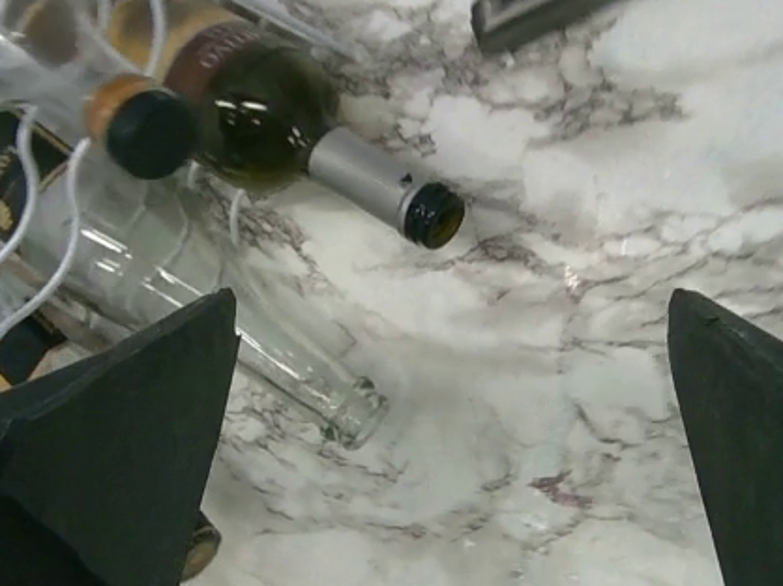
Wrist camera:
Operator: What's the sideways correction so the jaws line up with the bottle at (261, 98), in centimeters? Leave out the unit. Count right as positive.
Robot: -9.0
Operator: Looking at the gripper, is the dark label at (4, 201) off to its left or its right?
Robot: left
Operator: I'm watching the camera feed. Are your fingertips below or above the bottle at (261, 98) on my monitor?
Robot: below
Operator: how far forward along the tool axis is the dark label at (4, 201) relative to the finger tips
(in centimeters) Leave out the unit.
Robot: 15.7
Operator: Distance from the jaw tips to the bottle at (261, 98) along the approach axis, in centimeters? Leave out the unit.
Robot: 17.1
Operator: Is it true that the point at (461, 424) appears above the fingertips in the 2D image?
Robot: no
